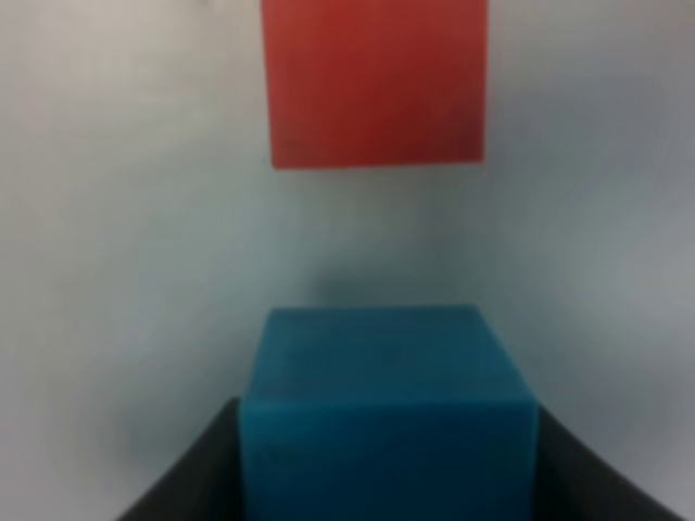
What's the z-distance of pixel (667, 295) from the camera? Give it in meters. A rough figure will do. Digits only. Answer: 0.18
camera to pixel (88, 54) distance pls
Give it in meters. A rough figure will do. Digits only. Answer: 0.15
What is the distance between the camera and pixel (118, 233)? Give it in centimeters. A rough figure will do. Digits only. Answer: 16
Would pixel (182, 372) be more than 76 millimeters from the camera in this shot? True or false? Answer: True
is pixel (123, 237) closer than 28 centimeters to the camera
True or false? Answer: True
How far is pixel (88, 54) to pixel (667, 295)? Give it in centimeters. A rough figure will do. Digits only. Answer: 16
